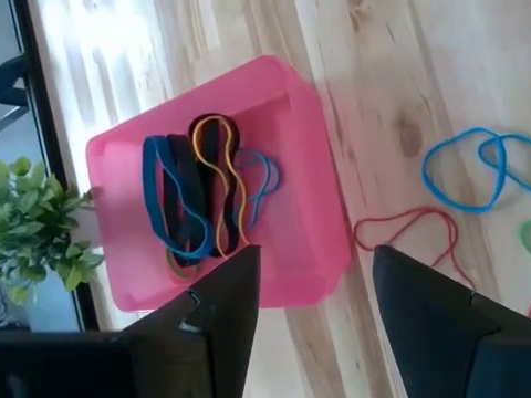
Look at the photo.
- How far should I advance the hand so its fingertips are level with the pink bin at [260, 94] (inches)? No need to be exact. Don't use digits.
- Ten inches
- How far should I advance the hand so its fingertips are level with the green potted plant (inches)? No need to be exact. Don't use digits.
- Nine inches
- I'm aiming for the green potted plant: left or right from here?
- Left
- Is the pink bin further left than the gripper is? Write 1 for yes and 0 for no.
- 1
